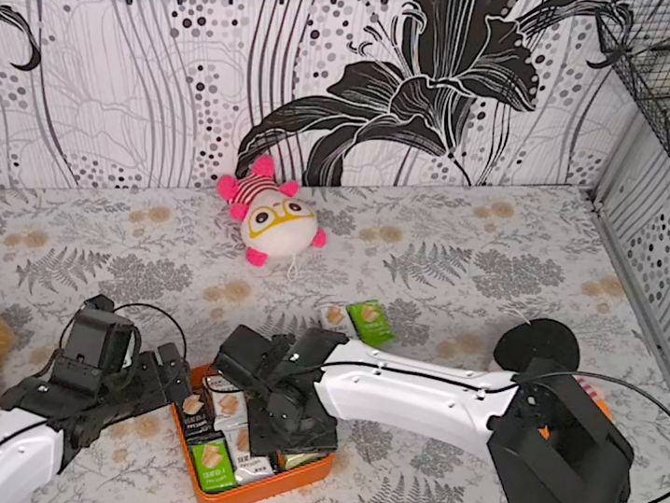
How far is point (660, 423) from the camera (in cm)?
94.8
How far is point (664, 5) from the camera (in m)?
0.982
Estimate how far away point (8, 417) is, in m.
0.584
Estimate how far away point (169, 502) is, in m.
0.886
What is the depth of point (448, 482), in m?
0.901
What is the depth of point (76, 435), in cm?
61.0
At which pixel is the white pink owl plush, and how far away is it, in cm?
(273, 221), 109.8 cm
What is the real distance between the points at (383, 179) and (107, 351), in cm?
73.8
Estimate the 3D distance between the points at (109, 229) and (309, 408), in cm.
63.0
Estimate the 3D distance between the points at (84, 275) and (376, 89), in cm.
56.8
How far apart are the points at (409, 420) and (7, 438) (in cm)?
33.7
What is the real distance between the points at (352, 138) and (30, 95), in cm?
54.9
